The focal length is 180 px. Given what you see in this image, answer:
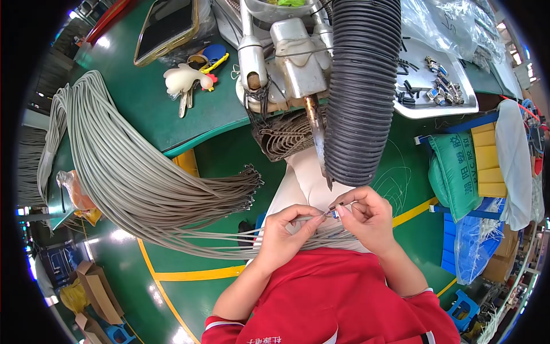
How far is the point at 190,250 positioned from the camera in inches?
11.88

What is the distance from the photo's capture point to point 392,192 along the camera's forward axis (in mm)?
900

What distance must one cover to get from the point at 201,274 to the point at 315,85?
1072 mm

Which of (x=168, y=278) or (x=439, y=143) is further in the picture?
(x=168, y=278)

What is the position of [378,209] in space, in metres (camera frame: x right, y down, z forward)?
(0.117, 0.041, 0.203)

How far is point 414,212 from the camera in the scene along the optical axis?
89.6 centimetres

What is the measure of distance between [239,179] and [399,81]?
1.648ft

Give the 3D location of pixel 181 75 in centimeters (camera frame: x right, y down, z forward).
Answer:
(-11.5, -11.0, 14.2)

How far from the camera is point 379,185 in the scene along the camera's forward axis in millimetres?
913

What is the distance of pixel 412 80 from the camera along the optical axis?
172 mm

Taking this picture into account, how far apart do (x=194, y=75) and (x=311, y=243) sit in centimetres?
38.4

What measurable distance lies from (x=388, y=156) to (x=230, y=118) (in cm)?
100.8

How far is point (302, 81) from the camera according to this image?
0.122 meters

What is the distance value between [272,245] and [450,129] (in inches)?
51.85

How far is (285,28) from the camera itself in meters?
0.096

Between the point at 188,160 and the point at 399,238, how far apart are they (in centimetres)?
137.2

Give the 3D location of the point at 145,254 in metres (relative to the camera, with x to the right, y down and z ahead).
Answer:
(-1.019, 0.553, 0.861)

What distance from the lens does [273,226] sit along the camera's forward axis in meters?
0.232

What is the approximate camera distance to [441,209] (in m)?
0.806

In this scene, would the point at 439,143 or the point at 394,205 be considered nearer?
the point at 439,143
